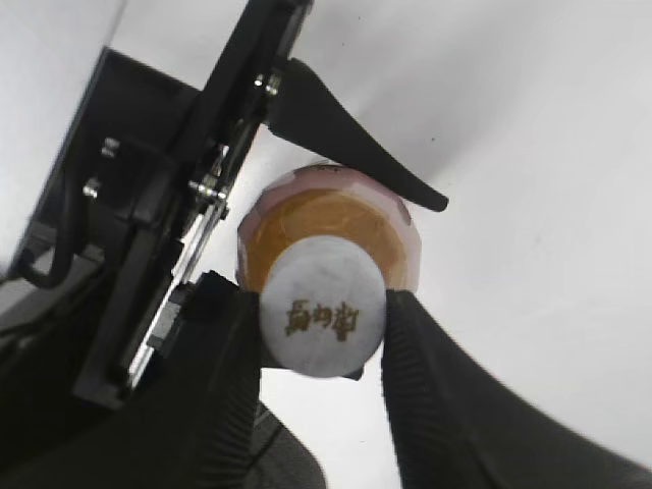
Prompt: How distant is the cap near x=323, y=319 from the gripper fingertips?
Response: I estimate 1.2 cm.

